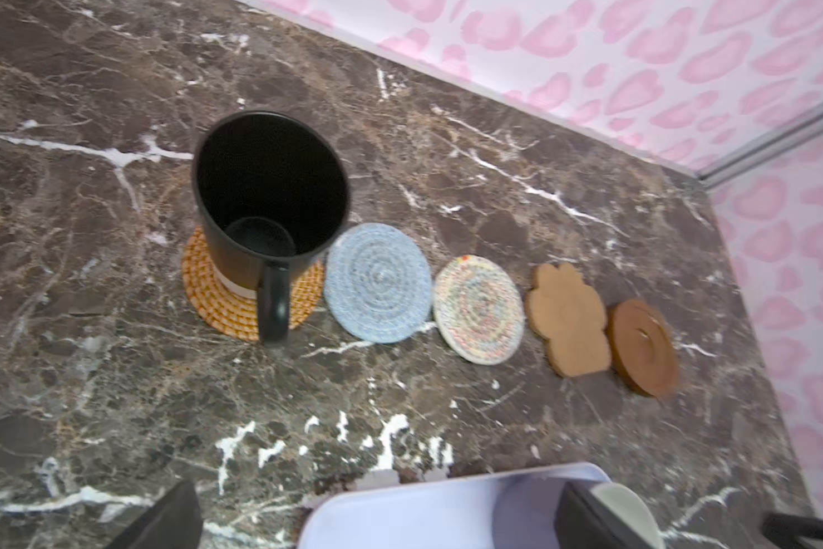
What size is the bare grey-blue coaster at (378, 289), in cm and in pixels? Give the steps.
Real span ≈ 10.6 cm
Opposite edges: (377, 222), (377, 343)
Apparent span = 343 - 222 = 121 px
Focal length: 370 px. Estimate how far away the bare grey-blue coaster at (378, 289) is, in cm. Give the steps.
Depth = focal length × real span / apparent span = 370 × 10.6 / 121 = 32.4 cm
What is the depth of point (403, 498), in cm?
28.8
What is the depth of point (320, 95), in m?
0.383
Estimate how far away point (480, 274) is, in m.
0.384
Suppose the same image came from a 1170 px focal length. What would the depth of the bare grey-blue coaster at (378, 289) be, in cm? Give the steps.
Depth = focal length × real span / apparent span = 1170 × 10.6 / 121 = 102.5 cm
